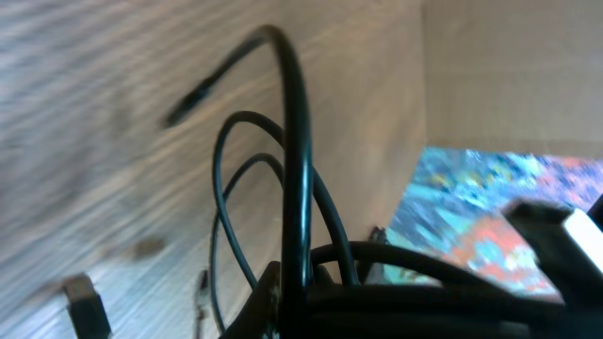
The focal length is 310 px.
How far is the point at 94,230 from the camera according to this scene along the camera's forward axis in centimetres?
17.9

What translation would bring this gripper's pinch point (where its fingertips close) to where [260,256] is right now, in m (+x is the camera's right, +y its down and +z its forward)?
(-0.041, 0.054, 0.214)

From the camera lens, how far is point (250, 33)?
0.847ft

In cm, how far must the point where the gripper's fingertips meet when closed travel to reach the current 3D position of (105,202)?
14.6

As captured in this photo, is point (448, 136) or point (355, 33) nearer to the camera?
point (355, 33)

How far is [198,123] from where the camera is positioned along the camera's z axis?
0.754 feet

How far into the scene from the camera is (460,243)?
105.7 centimetres

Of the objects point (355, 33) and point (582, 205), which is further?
point (582, 205)

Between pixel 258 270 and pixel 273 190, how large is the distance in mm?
82

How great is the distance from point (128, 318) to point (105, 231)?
6.5 centimetres

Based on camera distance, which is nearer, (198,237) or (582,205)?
(198,237)

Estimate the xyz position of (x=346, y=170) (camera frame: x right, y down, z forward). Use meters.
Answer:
(0.065, 0.001, 0.454)

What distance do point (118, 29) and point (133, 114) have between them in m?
0.049

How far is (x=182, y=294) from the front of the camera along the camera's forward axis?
9.26 inches

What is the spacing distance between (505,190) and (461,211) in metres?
0.154

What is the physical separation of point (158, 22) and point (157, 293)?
185 mm

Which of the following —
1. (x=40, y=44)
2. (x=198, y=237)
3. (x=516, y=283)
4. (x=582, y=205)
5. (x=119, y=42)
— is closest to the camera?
(x=40, y=44)

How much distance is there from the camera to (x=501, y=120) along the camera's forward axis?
0.748 m

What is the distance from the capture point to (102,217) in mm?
181

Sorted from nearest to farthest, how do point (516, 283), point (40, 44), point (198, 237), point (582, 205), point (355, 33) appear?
point (40, 44)
point (198, 237)
point (355, 33)
point (582, 205)
point (516, 283)

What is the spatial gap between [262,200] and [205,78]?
0.126 metres

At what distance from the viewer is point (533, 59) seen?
25.37 inches

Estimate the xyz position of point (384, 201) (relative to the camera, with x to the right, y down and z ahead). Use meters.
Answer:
(0.166, 0.064, 0.618)

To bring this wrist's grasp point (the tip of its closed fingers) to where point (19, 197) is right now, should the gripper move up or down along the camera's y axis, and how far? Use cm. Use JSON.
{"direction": "up", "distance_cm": 2.0}

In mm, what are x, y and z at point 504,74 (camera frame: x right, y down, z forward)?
(459, -216, 688)

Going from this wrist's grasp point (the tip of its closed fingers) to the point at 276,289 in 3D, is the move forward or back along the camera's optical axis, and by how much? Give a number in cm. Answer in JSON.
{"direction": "back", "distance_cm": 2.0}

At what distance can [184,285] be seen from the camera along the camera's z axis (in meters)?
0.236
